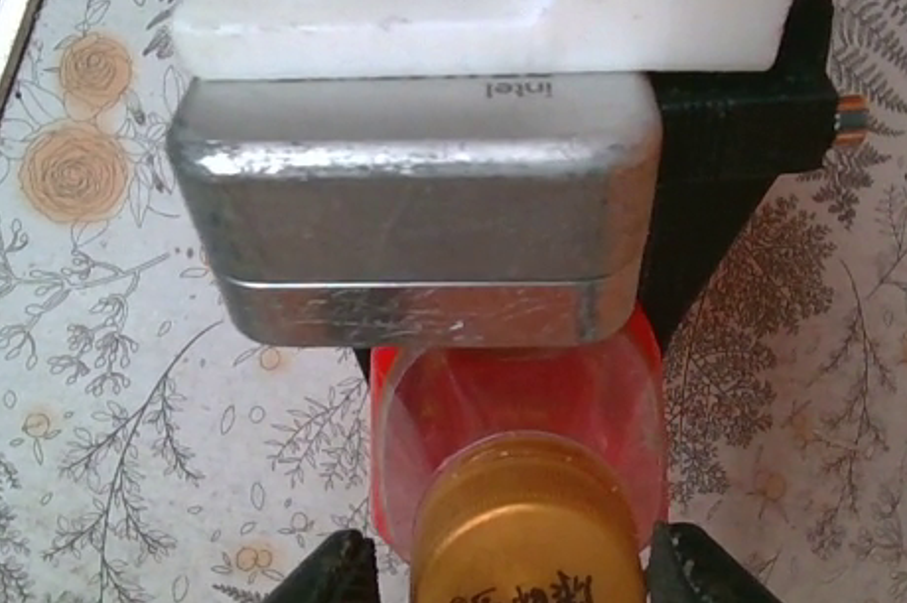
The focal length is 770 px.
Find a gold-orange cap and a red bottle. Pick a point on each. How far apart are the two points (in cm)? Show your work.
Gold-orange cap: at (525, 600), depth ≈ 9.3 cm
Red bottle: at (521, 401), depth ≈ 12.6 cm
Gap in the image plane ≈ 2.0 cm
Depth gap = 12.6 − 9.3 = 3.3 cm
Straight-line distance = √(gap in the image plane² + depth gap²) = √(2.0² + 3.3²) = 3.9 cm
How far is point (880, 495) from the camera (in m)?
0.337
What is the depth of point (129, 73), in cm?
29.7
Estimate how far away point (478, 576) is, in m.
0.092
